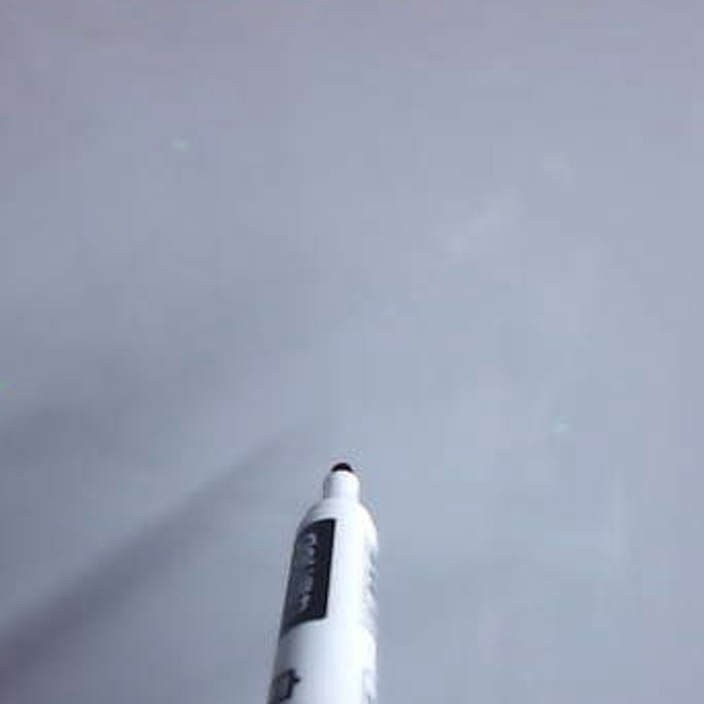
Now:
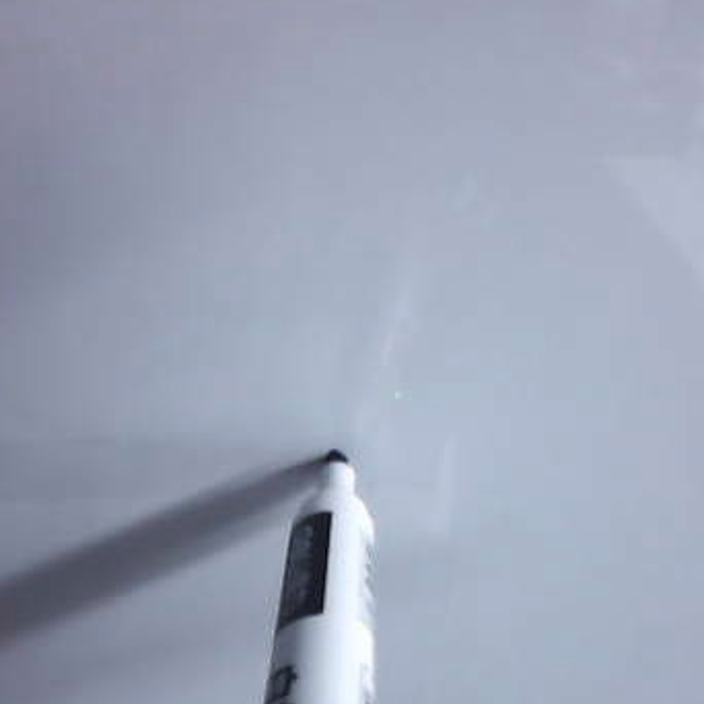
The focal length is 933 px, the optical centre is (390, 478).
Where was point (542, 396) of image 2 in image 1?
[657, 305]
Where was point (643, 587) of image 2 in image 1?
out of view
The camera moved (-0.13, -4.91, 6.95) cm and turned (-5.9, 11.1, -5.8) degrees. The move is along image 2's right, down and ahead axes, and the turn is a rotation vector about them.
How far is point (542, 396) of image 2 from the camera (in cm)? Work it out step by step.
Match in image 1: (657, 305)
Lens distortion: small
With the camera's turn undone = (657, 305) rotated by (5.9, -11.1, 5.8) degrees = (494, 230)
Disparity in y = 230 - 396 = -166 px
Pixels from centre = 230 - 478 = -248 px
Depth = (focal length · move down - pixels from centre · move ahead) / disparity = (933 · (-4.91) - (-248) · 6.95) / (-166) = (-4581.03 - (-1723.6)) / (-166) = -2857.43 / (-166) = 17.2 cm
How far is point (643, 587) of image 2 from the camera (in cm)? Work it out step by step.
Match in image 1: out of view, so can't triangulate
Depth by eye ≈ 19.9 cm
